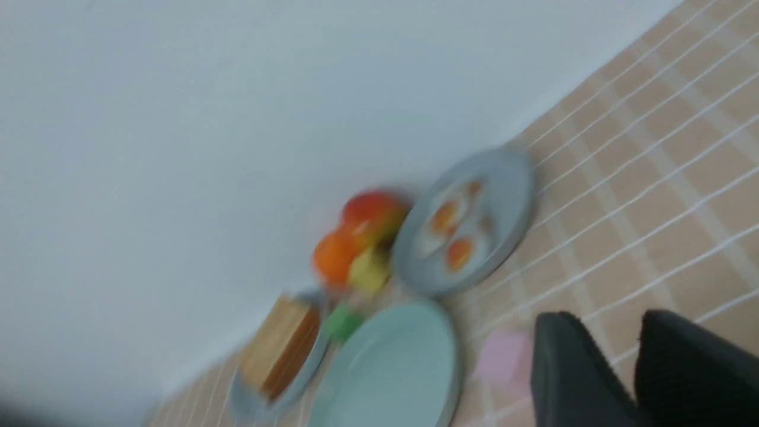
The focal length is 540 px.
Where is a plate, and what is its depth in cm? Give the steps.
Location: (499, 168)
Edges: (404, 285), (530, 159)
Apparent size = sqrt((530 - 404)^2 + (285 - 159)^2) = 178 px
Physical size ≈ 17.8 cm
Distance from the camera = focal length * physical size / apparent size = 540 * 17.8 / 178 = 54.0 cm
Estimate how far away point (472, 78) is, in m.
0.562
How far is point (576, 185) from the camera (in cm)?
46.5
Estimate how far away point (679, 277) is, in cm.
33.7
